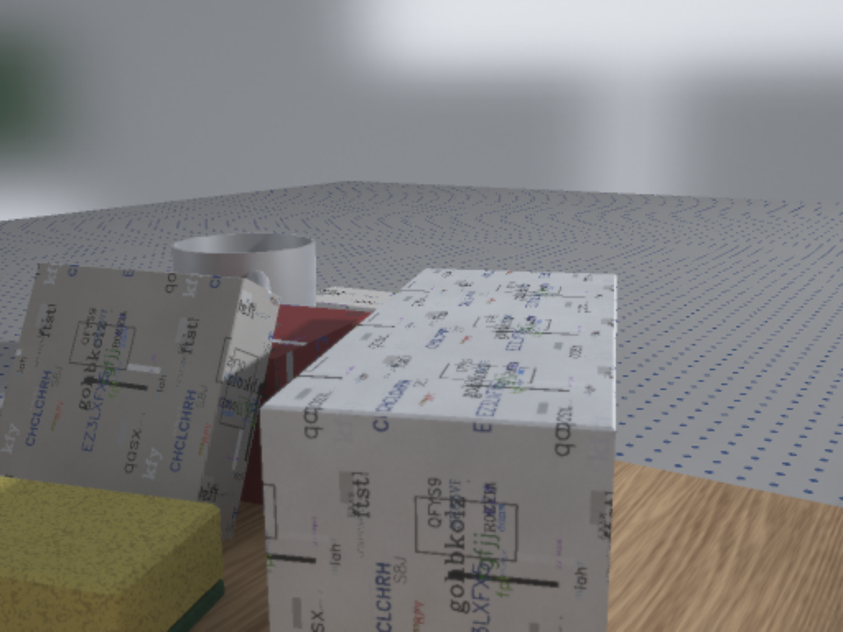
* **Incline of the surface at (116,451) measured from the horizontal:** 64 deg
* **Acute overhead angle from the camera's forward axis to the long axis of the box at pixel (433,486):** 12 deg
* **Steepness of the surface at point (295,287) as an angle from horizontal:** 88 deg
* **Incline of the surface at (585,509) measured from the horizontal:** 90 deg
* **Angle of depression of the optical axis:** 13 deg
